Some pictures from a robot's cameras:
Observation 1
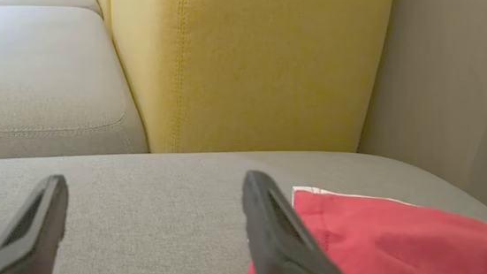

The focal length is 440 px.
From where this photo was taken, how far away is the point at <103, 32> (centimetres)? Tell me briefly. It's 118.6 cm away.
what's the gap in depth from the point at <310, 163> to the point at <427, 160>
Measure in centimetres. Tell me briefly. 11.1 cm farther.
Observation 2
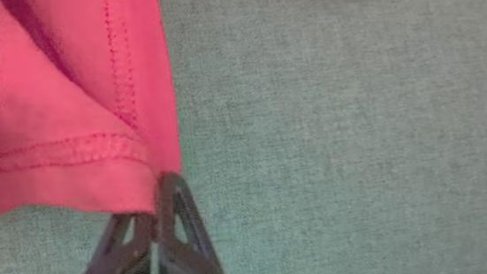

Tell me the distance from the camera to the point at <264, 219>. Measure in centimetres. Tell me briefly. 16.5 cm or so.
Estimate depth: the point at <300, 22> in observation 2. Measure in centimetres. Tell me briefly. Somewhere near 18.3 cm.
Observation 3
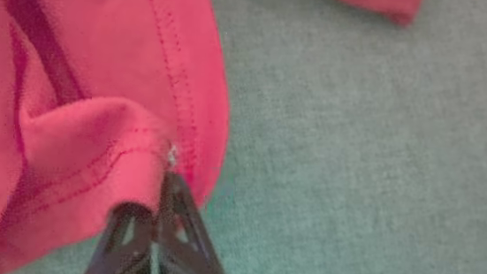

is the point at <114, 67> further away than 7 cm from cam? yep
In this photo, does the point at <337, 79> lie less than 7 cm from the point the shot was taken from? nope
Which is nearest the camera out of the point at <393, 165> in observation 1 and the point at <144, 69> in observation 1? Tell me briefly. The closer one is the point at <393, 165> in observation 1.
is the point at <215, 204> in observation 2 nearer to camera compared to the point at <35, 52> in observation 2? nope
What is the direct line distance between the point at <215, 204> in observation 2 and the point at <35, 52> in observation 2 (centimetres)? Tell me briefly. I'd say 8.0 cm.
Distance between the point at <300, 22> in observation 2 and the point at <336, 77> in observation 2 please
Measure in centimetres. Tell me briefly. They're about 2.6 cm apart.
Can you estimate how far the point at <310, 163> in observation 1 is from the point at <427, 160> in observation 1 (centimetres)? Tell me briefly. About 19.4 cm, straight-line.
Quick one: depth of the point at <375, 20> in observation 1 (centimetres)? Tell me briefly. Maybe 61.6 cm.
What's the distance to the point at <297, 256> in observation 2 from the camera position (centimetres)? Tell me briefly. Roughly 17.1 cm from the viewpoint.
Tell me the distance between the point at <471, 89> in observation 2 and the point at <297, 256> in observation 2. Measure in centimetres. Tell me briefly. Just about 10.3 cm.
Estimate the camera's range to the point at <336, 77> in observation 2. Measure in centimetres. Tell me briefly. Roughly 18.3 cm.
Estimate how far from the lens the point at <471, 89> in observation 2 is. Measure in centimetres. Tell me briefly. Its depth is about 20.4 cm.
